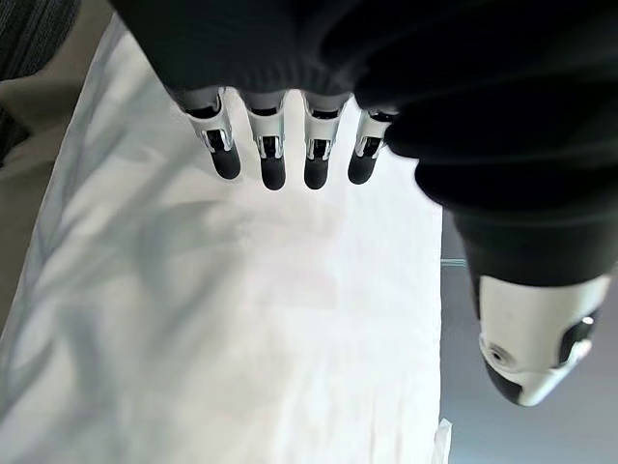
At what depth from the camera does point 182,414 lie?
0.514 ft

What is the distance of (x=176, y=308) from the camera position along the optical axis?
165 mm

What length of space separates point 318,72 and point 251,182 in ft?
0.440

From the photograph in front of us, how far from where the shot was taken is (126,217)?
6.75 inches

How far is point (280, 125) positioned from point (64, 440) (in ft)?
0.600

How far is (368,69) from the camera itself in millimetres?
59

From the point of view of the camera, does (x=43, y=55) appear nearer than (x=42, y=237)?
No

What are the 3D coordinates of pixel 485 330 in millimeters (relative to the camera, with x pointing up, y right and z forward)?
(-25, 52, 93)

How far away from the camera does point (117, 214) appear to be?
0.172 m

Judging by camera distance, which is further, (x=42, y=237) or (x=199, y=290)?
(x=42, y=237)

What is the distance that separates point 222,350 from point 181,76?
0.140m

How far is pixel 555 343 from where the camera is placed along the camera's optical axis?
0.082 m

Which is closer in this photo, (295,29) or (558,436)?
(295,29)

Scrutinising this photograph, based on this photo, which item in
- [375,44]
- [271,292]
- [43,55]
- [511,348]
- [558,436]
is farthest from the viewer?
[558,436]

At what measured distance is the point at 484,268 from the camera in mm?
76

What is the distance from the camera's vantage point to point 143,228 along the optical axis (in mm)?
171

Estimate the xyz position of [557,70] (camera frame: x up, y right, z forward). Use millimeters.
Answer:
(26, 35, 44)

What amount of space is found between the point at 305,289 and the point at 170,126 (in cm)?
13.5

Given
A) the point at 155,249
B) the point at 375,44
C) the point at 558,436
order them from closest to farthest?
the point at 375,44 → the point at 155,249 → the point at 558,436

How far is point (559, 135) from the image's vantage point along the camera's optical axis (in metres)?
0.048

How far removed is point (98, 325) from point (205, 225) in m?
0.075

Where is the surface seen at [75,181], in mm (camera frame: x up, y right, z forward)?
(40, -141, 178)

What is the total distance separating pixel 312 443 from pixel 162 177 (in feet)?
0.665
